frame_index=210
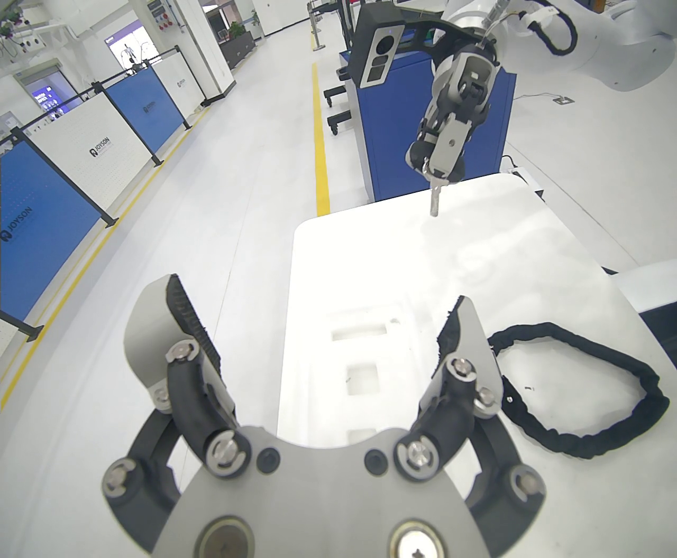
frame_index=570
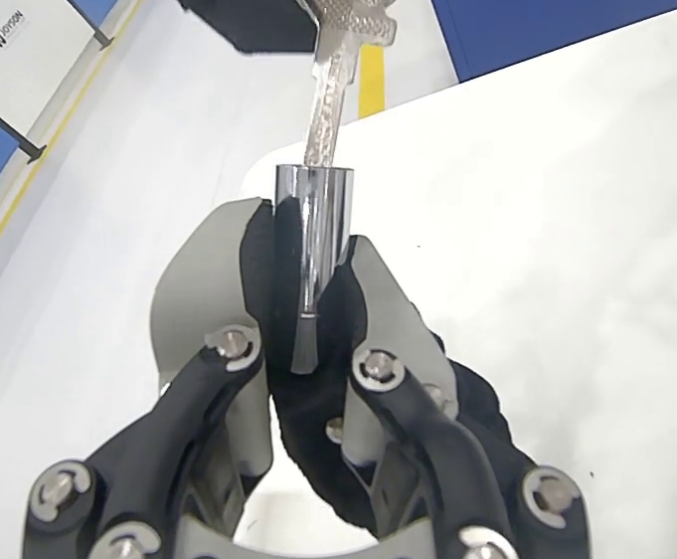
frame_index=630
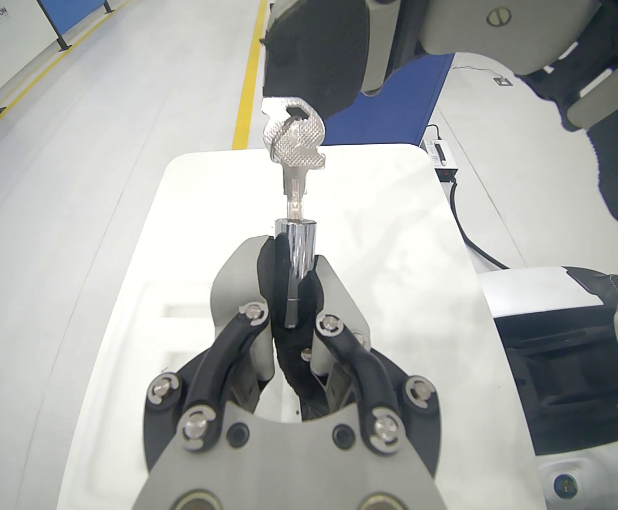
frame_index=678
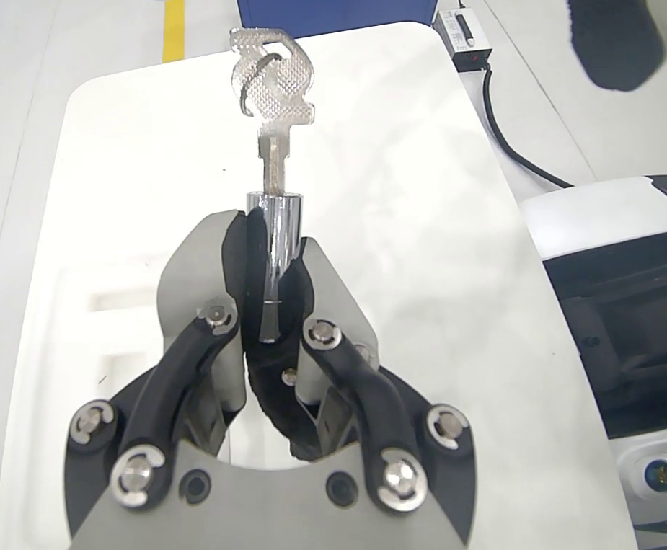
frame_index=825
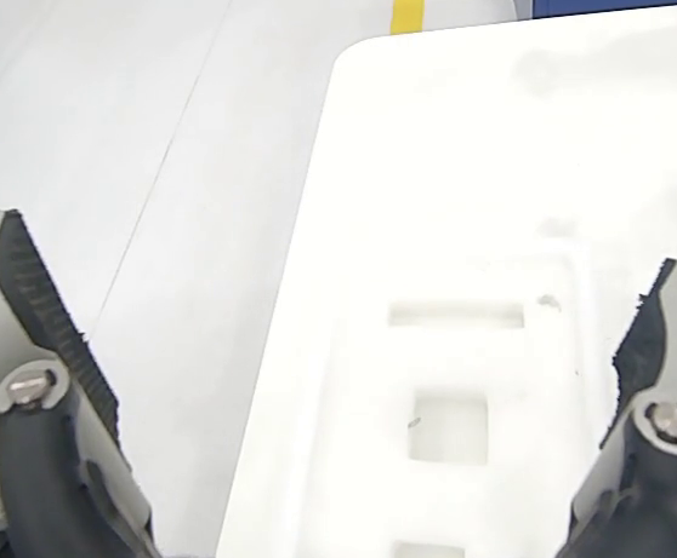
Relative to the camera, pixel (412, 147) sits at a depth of 0.57 meters.
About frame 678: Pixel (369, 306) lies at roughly 0.38 meters from the camera.
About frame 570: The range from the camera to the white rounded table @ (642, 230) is 0.39 meters.
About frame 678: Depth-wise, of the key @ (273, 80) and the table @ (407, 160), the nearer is the key.
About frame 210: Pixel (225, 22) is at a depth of 5.13 meters.
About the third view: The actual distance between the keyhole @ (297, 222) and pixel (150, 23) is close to 4.36 meters.
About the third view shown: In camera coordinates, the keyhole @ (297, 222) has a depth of 0.11 meters.
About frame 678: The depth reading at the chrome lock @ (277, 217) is 0.10 meters.
